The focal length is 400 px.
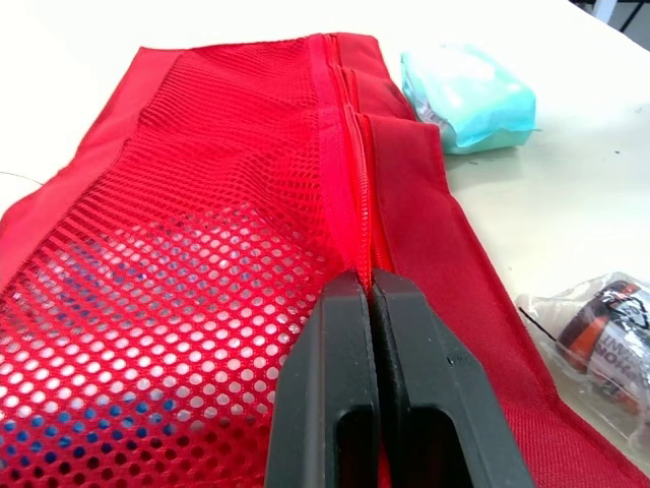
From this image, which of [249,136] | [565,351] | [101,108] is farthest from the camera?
[101,108]

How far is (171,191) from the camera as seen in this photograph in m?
0.14

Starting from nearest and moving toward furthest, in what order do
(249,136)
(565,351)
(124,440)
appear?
(124,440), (565,351), (249,136)

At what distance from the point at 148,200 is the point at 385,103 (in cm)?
13.0

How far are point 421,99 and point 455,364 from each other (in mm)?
171

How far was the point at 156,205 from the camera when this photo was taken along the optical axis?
13.7cm

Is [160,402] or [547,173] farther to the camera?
[547,173]

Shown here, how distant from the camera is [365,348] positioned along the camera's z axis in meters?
0.06

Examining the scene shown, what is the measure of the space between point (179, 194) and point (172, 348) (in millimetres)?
63

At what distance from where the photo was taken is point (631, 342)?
4.24 inches

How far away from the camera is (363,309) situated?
0.07 metres

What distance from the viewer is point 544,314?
12.6cm

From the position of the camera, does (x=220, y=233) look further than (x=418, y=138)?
No

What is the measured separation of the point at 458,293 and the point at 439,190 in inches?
2.04

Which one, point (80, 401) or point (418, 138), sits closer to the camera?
point (80, 401)

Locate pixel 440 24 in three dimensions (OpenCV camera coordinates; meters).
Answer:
(0.092, -0.182, 0.322)

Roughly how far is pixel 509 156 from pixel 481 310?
99 mm

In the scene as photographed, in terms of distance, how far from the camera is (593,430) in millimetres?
102

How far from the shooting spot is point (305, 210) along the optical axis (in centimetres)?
12.5

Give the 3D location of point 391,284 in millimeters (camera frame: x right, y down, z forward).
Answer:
(13, 8, 80)

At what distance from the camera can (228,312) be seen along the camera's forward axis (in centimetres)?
10.4

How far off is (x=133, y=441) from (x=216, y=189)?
0.08 m

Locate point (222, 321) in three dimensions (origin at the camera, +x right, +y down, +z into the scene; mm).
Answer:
(-27, 19, 103)
